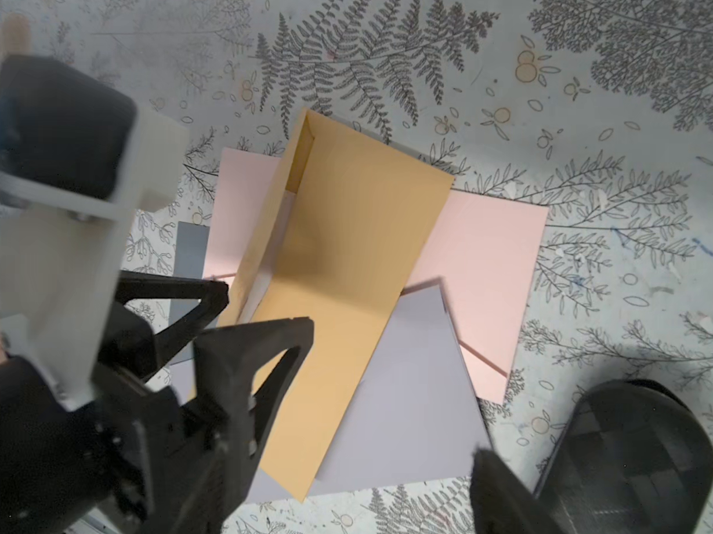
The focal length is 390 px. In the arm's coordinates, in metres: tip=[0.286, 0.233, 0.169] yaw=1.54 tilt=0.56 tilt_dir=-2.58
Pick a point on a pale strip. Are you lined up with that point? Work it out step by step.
Pale strip: pixel (265, 272)
Going straight down, the gripper lands at: (432, 339)
Gap right in the image ≈ -0.111 m
Gap up in the image ≈ 0.036 m
Image right, in the arm's axes = (cos(yaw), sin(yaw)) = (cos(1.54), sin(1.54)) = (0.031, 1.000)
Image up, in the arm's axes = (-sin(yaw), cos(yaw)) = (-1.000, 0.031)
Move = gap right × image right + gap up × image up = -0.111 × (0.031, 1.000) + 0.036 × (-1.000, 0.031) = (-0.039, -0.110) m
Goal = tip + move = (0.286, 0.233) + (-0.039, -0.110) = (0.247, 0.123) m
Distance to move = √((-0.039)² + (-0.110)²) = 0.117 m
Lined up (within 0.02 m)? 0.117 ≥ 0.02, so no
